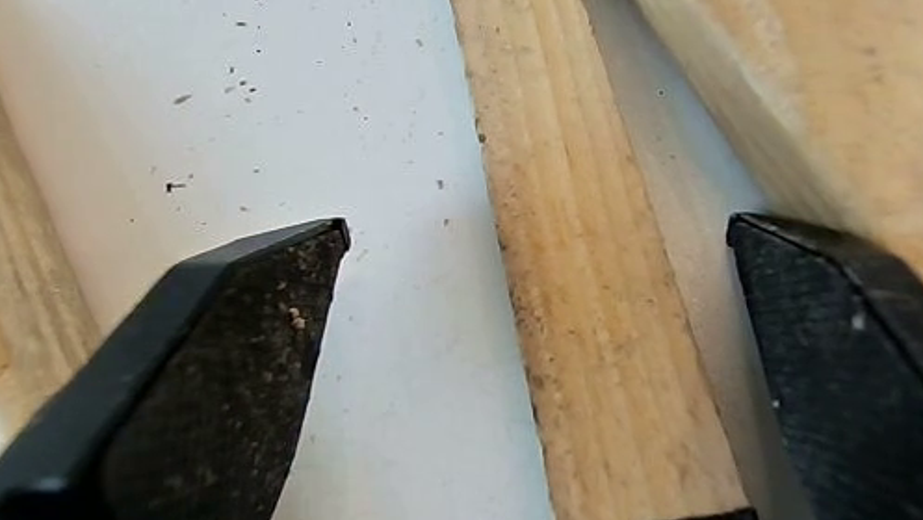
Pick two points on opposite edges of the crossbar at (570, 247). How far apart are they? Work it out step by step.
Actual size ≈ 2.5 cm
Edge pixels: (504, 263), (658, 228)
Size in the image = sqrt((658 - 504)^2 + (263 - 228)^2) = 158 px
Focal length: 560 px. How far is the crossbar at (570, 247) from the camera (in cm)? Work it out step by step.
Distance from the camera = focal length * actual size / size in the image = 560 * 2.5 / 158 = 8.9 cm
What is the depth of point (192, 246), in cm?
10.6
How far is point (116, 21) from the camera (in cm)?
13.1
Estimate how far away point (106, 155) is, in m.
0.117
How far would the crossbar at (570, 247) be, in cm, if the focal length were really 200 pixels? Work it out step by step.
Distance from the camera = focal length * actual size / size in the image = 200 * 2.5 / 158 = 3.2 cm
